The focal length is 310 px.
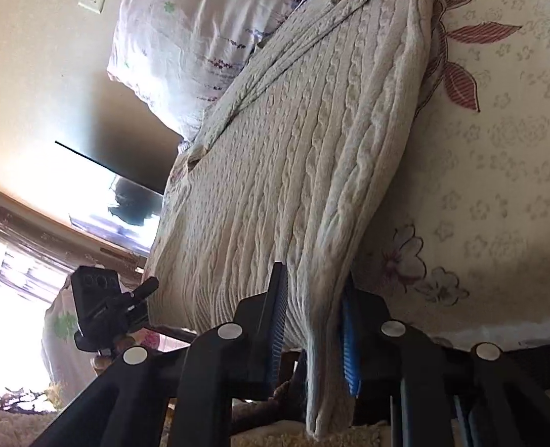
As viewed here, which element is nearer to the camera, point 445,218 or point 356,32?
point 445,218

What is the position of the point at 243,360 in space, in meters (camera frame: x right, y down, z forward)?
(-0.009, 0.035, 0.074)

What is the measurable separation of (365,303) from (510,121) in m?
0.08

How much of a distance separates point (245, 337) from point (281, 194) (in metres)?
0.12

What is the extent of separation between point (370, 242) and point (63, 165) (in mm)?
1411

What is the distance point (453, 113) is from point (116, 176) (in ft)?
3.94

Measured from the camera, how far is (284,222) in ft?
0.57

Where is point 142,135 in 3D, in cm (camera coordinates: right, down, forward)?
(-48.5, -30.4, 102.8)

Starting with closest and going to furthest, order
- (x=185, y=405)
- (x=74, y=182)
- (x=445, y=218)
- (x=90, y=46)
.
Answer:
(x=185, y=405)
(x=445, y=218)
(x=90, y=46)
(x=74, y=182)

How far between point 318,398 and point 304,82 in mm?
215

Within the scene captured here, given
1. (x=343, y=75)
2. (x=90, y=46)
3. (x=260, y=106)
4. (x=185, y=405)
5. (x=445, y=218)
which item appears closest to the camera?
(x=185, y=405)

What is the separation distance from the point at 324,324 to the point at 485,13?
153 mm

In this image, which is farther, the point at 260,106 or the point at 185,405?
the point at 260,106

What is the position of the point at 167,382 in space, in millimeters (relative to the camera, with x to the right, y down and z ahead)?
(-28, 41, 69)

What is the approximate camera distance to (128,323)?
351mm

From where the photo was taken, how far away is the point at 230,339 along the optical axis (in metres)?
0.08

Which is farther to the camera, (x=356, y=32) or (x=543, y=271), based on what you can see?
(x=356, y=32)

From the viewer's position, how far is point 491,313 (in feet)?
0.25

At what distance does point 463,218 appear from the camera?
0.09m

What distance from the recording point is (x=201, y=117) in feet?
2.18

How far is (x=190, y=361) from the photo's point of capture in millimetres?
71

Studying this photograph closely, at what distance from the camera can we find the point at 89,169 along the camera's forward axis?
107.3cm

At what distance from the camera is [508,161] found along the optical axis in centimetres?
8.0
